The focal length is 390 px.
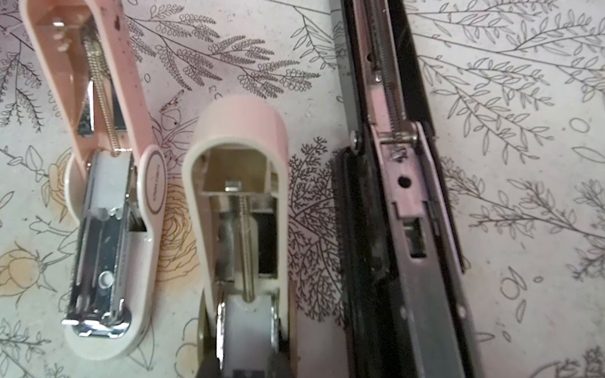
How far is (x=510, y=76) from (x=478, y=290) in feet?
0.273

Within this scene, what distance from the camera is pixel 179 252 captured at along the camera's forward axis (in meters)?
0.137

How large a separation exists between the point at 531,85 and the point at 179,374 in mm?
166

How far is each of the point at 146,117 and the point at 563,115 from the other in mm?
156

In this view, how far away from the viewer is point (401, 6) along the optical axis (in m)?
0.144

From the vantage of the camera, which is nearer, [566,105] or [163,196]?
[163,196]

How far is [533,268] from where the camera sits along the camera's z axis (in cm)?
14.2

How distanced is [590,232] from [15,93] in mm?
231

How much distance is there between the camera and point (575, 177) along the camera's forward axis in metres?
0.154

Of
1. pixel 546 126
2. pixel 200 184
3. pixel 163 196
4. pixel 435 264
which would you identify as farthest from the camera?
pixel 546 126

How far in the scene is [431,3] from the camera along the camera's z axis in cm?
17.9

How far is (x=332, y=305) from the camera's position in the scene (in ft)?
0.441

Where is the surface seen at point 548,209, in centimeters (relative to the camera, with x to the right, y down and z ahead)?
(8.3, 0.6, 15.0)

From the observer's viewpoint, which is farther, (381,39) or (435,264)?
(381,39)

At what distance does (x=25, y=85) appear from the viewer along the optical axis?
0.513 ft

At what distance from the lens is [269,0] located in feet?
0.581

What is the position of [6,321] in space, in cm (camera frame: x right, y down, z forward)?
(-10.5, 4.4, 12.6)

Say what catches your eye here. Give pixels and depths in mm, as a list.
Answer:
- gripped pink stapler [242,122]: 76 mm
